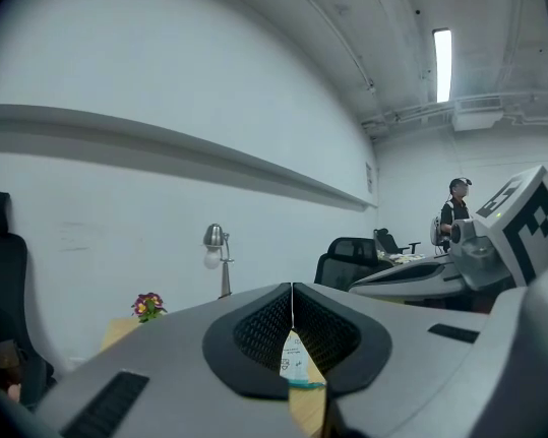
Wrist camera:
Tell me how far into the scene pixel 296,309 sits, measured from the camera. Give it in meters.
0.101 meters
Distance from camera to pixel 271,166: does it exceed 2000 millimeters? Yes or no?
No
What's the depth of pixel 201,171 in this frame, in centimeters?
77.6 centimeters
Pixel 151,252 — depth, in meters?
0.621 meters
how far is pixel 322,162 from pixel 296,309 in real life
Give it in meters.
1.438 meters
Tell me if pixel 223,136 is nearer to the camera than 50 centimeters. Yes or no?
No
